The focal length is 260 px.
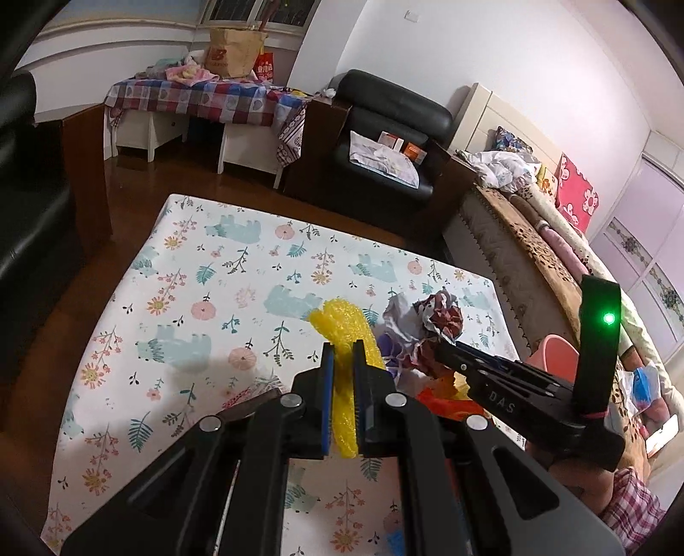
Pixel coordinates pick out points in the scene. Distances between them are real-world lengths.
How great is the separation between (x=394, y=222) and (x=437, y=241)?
0.29 m

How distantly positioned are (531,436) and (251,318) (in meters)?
0.23

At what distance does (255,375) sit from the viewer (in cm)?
19.1

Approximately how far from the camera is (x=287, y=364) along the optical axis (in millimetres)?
208

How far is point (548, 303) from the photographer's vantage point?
64.9 centimetres

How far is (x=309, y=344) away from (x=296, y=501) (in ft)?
0.45

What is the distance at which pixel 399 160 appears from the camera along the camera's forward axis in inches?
48.58

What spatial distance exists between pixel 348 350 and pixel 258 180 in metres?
1.44

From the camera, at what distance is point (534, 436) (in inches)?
3.87

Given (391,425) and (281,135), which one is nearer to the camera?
(391,425)

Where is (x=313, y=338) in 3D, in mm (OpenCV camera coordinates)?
(-26, 51, 236)

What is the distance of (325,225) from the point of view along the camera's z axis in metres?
1.25

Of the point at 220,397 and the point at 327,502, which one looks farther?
the point at 220,397

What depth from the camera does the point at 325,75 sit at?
1.32 m

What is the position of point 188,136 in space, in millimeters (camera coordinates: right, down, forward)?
(-1087, -1027, 1417)

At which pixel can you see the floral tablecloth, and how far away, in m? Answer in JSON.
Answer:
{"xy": [222, 274], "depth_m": 0.244}

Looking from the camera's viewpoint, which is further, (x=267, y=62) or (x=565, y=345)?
(x=267, y=62)

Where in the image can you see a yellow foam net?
(338, 319)

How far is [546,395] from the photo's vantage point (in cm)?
11.1
